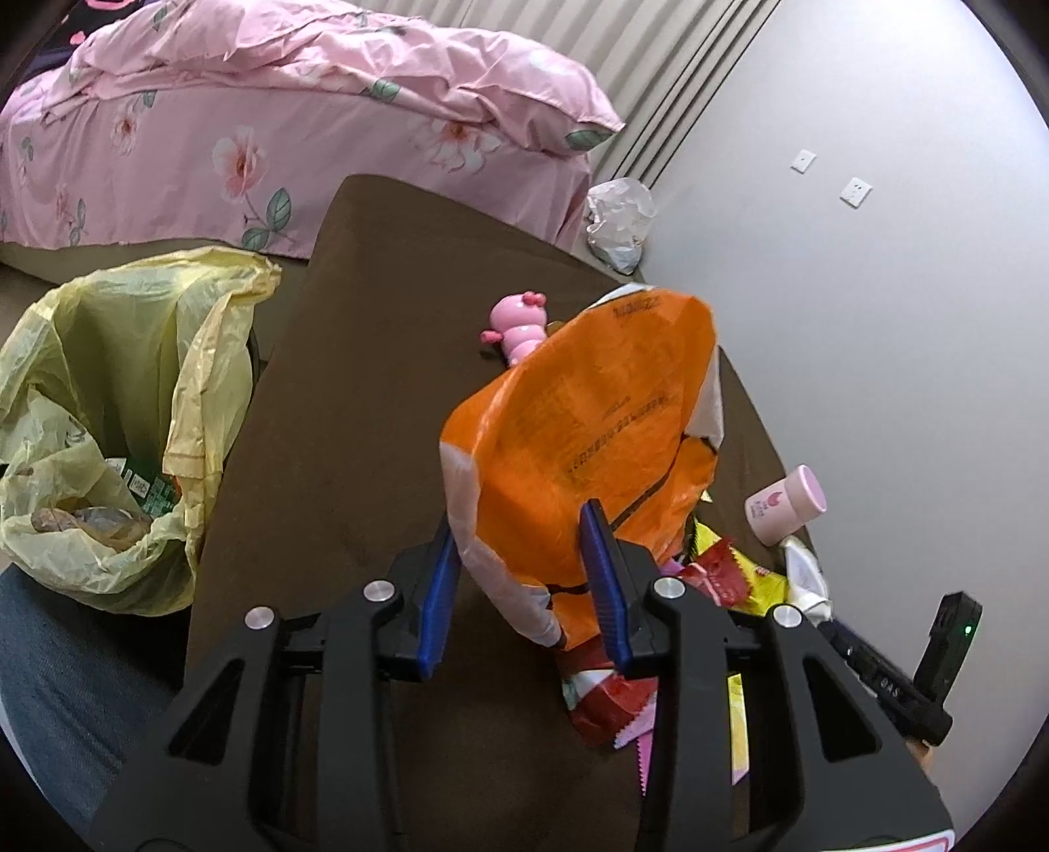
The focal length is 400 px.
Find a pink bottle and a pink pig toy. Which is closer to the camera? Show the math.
Pink bottle: at (792, 501), depth ≈ 28.2 cm
Pink pig toy: at (518, 318), depth ≈ 24.9 cm
Comparison: 24.9 < 28.2
Closer to the camera: pink pig toy
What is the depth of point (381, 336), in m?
0.215
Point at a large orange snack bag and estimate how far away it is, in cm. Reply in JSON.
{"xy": [518, 480], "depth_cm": 10.1}
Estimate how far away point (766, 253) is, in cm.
103.0
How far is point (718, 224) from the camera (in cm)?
130.4
